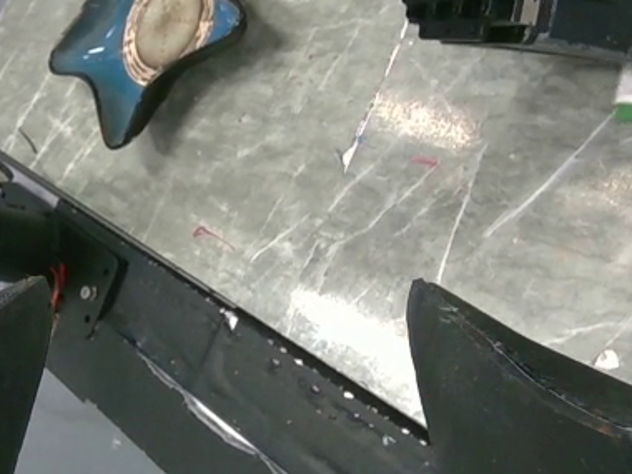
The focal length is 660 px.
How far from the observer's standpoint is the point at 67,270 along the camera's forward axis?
0.521 meters

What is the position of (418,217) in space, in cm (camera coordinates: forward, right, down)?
(37.1, 5.6, -1.1)

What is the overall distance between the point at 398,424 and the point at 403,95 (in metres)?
0.186

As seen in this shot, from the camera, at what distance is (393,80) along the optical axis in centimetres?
39.4

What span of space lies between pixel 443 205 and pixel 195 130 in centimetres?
20.5

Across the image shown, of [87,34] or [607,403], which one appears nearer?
[607,403]

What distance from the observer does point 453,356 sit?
12.0 cm

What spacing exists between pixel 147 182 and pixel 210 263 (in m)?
0.098

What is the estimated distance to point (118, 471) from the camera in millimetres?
459

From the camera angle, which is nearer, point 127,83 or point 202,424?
point 202,424

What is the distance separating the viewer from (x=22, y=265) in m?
0.500

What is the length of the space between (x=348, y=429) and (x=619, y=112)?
214 millimetres

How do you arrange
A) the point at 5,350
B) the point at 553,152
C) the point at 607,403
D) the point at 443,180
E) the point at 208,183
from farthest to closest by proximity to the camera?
the point at 208,183, the point at 443,180, the point at 553,152, the point at 5,350, the point at 607,403

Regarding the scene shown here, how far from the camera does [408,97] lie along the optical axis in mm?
387

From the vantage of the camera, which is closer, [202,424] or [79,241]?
[202,424]

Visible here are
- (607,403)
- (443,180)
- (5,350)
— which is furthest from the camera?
(443,180)

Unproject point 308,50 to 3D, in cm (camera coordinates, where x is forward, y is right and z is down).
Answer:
(43.3, -0.5, -12.4)

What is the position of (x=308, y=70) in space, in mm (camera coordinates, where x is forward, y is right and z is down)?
(431, -5, -110)

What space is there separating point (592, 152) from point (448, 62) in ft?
0.314

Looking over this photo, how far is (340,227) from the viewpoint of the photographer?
1.306ft

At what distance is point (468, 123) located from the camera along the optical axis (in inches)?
14.35

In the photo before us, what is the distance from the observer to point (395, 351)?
0.366 metres

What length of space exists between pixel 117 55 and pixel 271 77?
0.540 feet
